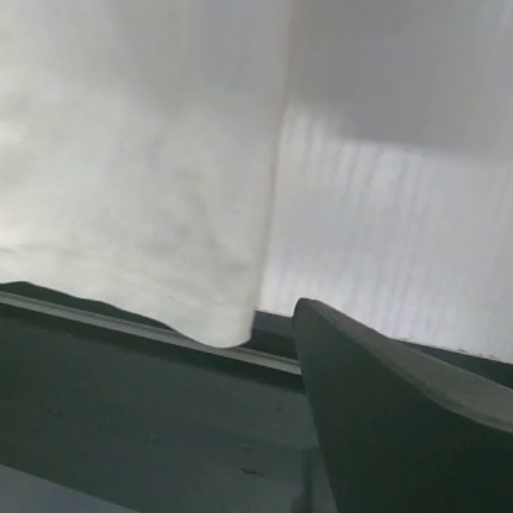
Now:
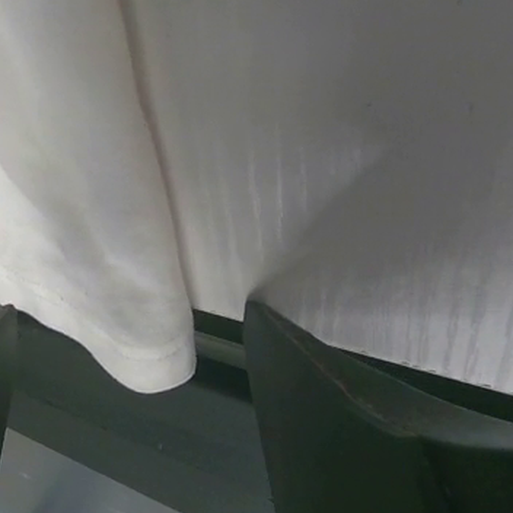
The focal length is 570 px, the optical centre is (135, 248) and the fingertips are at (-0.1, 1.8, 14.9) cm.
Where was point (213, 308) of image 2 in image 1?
[267, 306]
